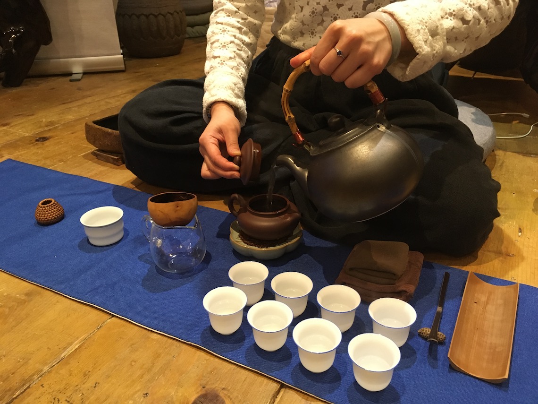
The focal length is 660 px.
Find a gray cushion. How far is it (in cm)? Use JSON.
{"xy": [477, 126], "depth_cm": 128.9}
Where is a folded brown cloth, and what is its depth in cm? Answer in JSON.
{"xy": [387, 291], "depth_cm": 85.0}
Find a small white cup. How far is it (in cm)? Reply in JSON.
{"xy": [373, 360], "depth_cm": 75.6}
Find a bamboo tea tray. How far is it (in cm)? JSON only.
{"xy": [484, 330], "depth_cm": 82.2}
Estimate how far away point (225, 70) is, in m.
1.040
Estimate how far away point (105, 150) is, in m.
1.318
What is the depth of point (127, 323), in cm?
84.6
